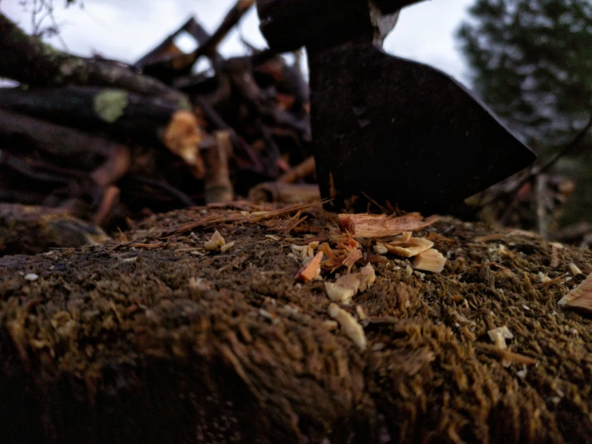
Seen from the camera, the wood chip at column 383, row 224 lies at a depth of 29.1 centimeters.
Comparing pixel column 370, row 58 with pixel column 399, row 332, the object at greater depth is pixel column 370, row 58.
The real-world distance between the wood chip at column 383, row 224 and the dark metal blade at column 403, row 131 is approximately 6.1 centimeters.
